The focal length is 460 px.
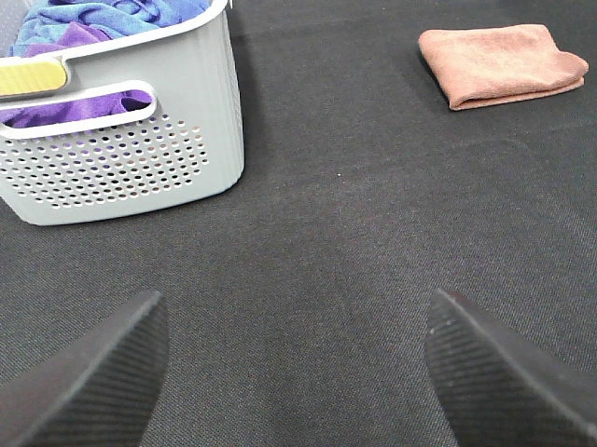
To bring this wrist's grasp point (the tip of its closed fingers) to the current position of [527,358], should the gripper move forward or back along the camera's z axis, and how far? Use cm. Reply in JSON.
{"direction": "back", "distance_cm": 3.6}

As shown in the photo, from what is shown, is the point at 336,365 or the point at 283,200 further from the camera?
the point at 283,200

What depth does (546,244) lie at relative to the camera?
1.370 ft

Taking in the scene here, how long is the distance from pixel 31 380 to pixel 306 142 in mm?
455

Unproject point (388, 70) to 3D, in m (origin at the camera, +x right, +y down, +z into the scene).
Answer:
(0.118, -0.172, 0.596)

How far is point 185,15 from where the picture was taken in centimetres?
55.0

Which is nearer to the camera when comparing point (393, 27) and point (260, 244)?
point (260, 244)

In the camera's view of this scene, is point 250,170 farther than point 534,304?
Yes

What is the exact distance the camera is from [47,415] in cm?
6.6

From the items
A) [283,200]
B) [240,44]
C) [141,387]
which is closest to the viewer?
[141,387]

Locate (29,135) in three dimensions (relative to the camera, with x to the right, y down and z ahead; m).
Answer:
(-0.204, -0.052, 0.355)

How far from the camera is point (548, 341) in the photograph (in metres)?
0.36

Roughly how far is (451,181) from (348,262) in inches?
5.71

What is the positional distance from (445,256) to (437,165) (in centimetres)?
11.4

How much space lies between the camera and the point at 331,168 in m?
0.49

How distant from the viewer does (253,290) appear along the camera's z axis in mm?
402

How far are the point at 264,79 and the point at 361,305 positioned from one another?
0.34m

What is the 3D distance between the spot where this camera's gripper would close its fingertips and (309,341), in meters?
0.26

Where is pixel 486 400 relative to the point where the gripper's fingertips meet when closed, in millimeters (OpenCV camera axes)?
(37, 6, -31)

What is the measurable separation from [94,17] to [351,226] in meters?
0.38

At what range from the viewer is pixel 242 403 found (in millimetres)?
342

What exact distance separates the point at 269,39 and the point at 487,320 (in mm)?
618

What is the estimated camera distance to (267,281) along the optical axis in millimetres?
407

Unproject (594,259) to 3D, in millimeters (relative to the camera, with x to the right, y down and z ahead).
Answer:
(260, 49, 405)

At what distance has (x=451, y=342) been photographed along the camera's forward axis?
0.10 m

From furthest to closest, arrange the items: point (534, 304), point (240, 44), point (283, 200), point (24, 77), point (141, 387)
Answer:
point (240, 44)
point (283, 200)
point (534, 304)
point (24, 77)
point (141, 387)

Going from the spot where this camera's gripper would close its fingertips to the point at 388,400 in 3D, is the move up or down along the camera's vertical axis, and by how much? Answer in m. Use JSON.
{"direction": "down", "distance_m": 0.113}
